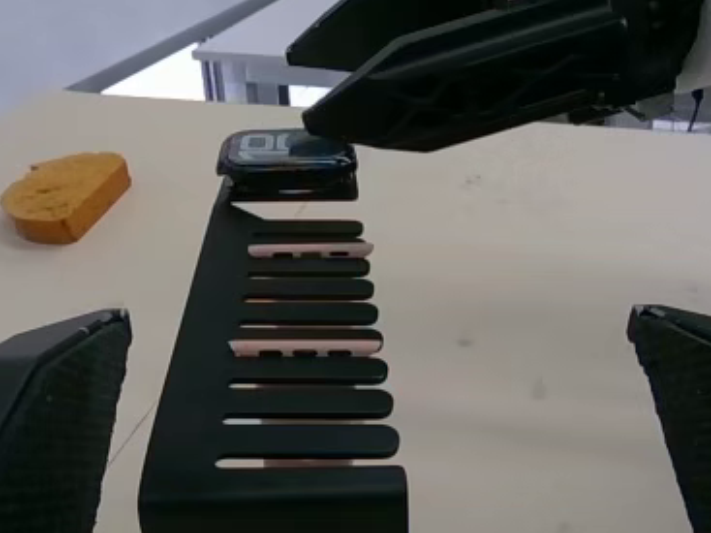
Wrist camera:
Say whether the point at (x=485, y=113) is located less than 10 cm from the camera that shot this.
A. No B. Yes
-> A.
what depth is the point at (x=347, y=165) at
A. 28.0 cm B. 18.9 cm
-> B.
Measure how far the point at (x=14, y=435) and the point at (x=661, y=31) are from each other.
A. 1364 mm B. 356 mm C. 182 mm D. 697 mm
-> C.
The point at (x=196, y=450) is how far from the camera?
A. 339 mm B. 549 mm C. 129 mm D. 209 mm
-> C.
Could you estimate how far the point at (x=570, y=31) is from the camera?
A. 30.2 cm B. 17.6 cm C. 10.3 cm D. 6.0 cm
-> B.
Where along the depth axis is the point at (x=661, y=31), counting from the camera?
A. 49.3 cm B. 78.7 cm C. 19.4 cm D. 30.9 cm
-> C.
